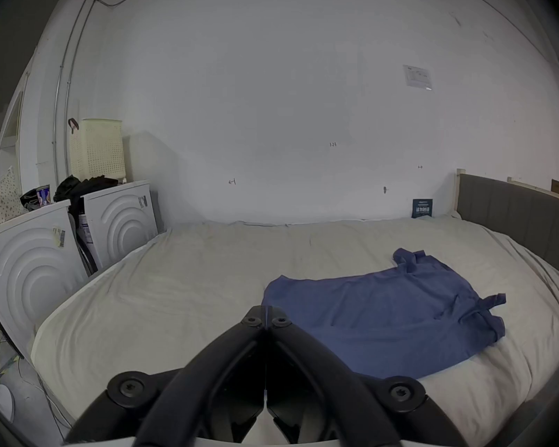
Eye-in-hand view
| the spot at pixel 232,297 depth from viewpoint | 51.1 cm. |
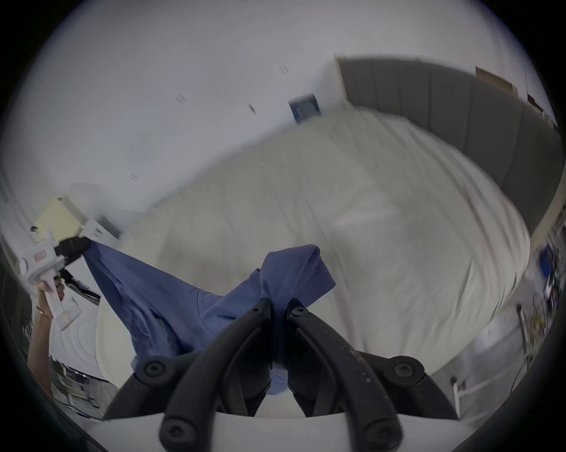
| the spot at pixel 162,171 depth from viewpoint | 94.5 cm. |
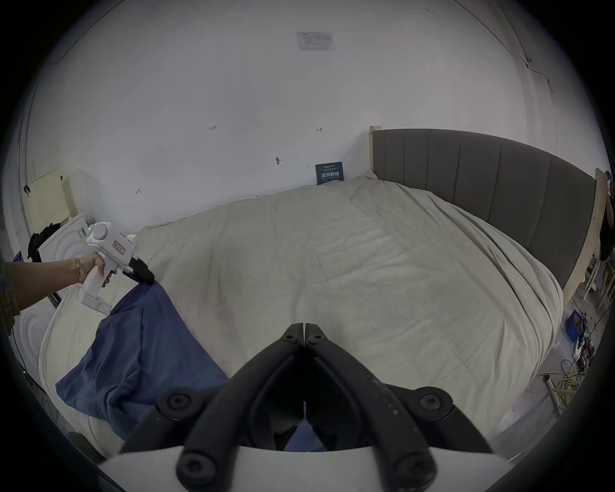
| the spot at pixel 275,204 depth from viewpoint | 78.6 cm. |
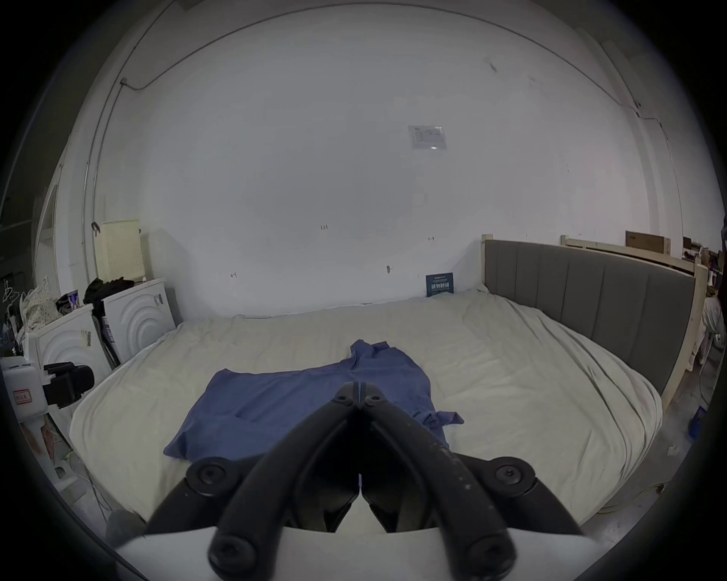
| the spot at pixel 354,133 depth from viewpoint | 103.3 cm. |
